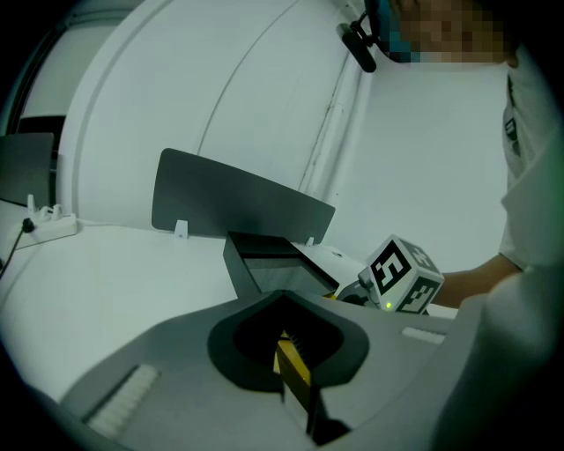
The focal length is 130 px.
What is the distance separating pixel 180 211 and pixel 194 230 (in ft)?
0.245

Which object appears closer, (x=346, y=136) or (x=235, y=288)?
(x=235, y=288)

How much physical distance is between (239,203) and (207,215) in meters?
0.110

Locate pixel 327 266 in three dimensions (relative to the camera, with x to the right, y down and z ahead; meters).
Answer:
(0.198, 0.184, 0.558)

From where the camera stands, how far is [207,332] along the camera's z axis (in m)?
0.039

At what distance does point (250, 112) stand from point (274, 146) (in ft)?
0.581

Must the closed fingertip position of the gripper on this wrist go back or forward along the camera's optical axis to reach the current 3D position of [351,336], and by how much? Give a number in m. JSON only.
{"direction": "back", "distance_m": 0.070}

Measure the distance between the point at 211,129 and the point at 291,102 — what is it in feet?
1.277

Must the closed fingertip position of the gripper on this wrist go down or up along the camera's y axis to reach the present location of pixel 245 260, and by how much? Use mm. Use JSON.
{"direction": "down", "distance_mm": 24}

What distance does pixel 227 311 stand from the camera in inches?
2.41

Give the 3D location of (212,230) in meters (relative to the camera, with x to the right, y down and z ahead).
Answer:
(-0.234, 0.018, 0.416)

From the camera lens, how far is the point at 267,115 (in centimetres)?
46.9

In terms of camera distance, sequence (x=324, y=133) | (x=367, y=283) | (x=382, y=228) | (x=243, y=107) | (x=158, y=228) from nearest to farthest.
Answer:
(x=367, y=283), (x=158, y=228), (x=243, y=107), (x=324, y=133), (x=382, y=228)

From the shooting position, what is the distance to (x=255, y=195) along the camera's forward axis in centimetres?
44.9

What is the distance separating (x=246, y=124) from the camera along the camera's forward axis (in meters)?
0.445

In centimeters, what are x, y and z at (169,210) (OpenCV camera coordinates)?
(-32.7, -4.1, 31.6)

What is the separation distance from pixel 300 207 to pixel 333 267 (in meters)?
0.315

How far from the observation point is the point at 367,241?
29.51 inches

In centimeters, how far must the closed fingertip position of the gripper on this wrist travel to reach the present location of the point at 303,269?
23.7

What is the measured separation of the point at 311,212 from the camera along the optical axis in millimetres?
637

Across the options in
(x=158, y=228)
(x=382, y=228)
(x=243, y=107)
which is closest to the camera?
(x=158, y=228)

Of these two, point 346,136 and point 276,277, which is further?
point 346,136

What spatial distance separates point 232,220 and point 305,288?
32.2cm

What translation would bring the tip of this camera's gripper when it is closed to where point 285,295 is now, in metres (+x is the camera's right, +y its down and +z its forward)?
(-0.006, 0.005, -0.008)

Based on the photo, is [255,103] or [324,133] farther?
[324,133]

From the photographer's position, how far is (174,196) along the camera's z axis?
0.312 metres

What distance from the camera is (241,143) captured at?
0.466m
